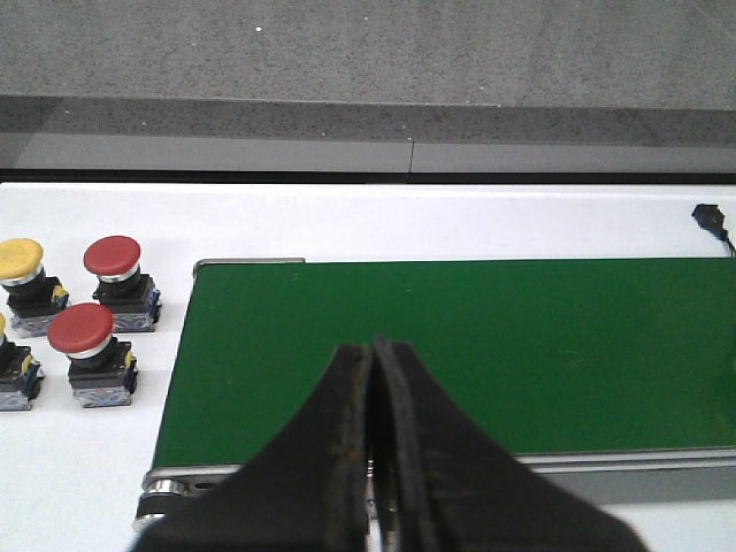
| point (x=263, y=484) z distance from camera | 2.6 inches |
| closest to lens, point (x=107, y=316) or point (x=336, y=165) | point (x=107, y=316) |
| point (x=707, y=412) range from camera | 13.2 inches |
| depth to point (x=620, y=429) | 12.8 inches |
